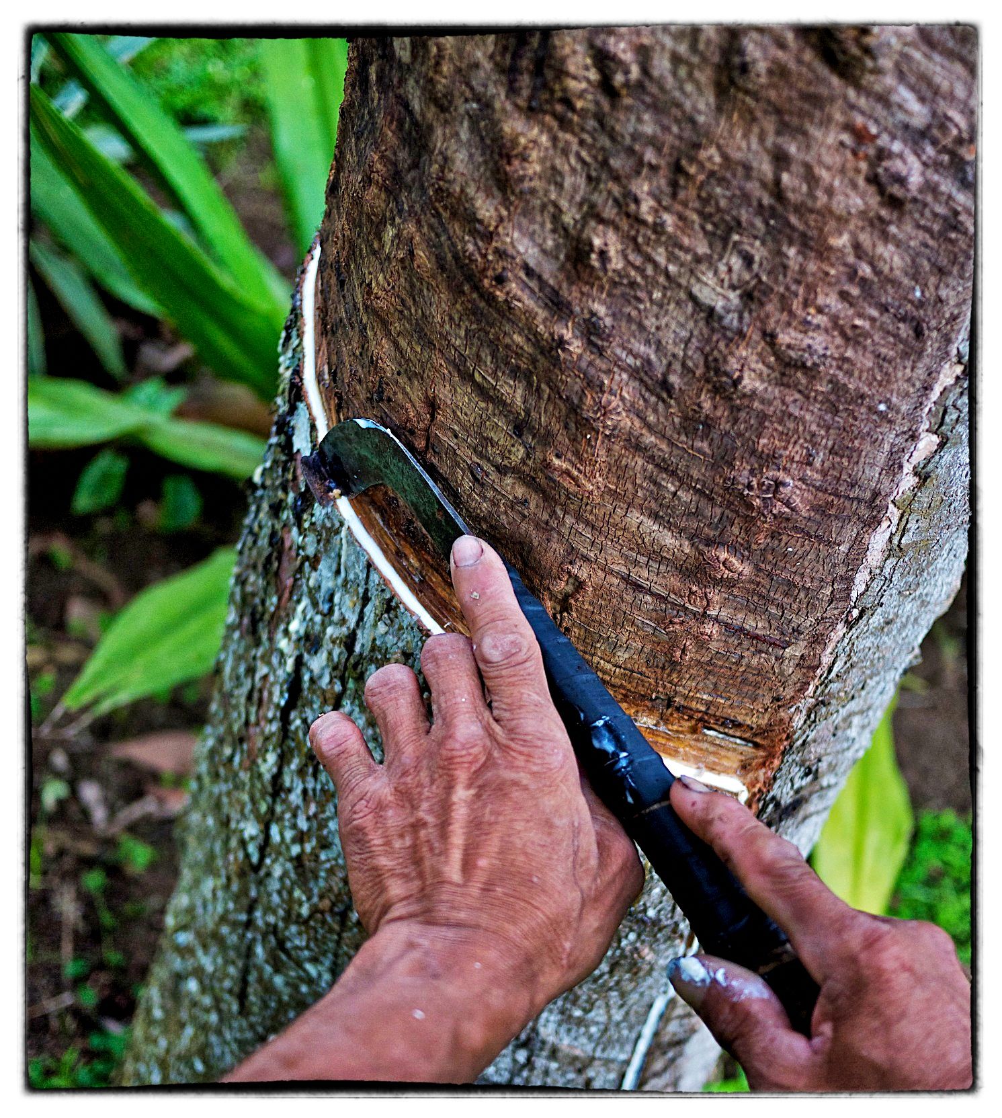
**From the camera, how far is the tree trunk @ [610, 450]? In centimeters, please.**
56.7cm.

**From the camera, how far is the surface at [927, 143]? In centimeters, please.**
49.6cm.

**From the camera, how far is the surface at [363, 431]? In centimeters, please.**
62.5cm.

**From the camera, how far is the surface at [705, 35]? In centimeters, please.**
49.7cm.

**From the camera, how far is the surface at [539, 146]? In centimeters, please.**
52.3cm.

